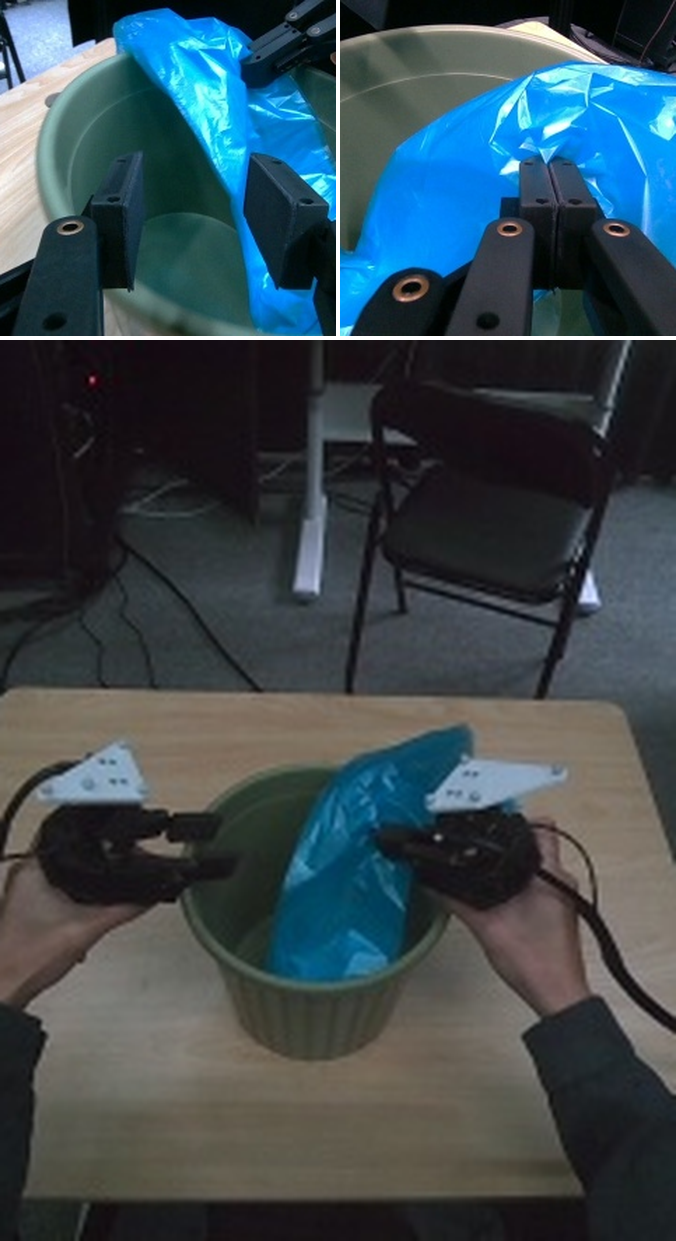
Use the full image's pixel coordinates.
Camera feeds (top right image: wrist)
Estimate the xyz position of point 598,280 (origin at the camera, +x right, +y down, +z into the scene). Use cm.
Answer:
(2.1, 2.6, 7.0)

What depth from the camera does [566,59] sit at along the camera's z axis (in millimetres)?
180

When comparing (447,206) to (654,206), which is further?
(447,206)

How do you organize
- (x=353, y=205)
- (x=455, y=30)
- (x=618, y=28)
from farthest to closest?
(x=618, y=28) → (x=353, y=205) → (x=455, y=30)

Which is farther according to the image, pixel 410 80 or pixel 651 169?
pixel 410 80

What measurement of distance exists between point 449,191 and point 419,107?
123 millimetres

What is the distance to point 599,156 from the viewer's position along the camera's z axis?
109mm

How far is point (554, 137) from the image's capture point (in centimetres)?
11.0

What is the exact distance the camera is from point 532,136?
0.112m

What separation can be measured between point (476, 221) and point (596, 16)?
1567 mm

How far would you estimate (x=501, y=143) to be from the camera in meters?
0.112

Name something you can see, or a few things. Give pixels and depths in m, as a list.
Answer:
- blue bag (638,182): 0.097 m

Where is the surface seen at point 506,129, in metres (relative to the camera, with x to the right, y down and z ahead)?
(-0.001, -0.014, 0.113)

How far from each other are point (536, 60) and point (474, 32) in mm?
43

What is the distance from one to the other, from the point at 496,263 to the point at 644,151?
0.067m

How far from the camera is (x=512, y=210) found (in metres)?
0.089

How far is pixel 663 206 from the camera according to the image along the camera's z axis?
0.093 meters

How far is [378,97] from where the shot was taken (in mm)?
201
